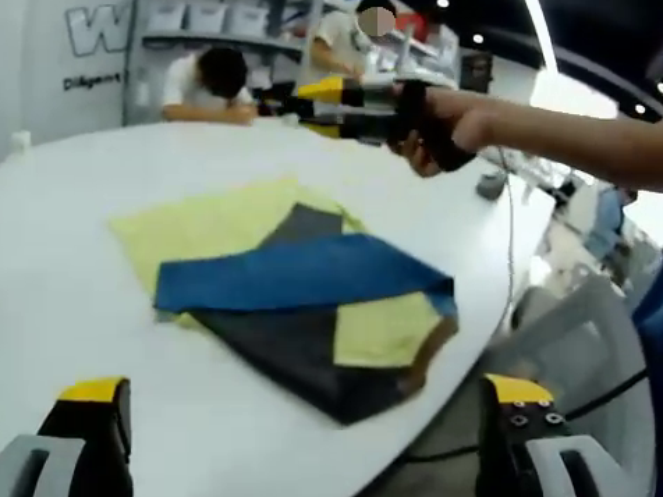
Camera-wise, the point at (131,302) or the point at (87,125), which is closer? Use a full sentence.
Depth-wise, of the point at (131,302) and the point at (87,125), the nearer is the point at (131,302).
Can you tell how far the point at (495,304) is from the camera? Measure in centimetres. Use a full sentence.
The z-distance from the camera to the point at (495,304) is 40.4 centimetres.
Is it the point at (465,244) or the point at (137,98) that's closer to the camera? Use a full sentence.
Comparing the point at (465,244) with the point at (137,98), the nearer to the camera is the point at (465,244).
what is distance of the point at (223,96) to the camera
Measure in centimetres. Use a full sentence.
Measured from the camera, the point at (223,96) is 107.2 centimetres away.
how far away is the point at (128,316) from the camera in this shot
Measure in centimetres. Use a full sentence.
Seen from the camera, the point at (128,316) lies at a depth of 23.7 centimetres.
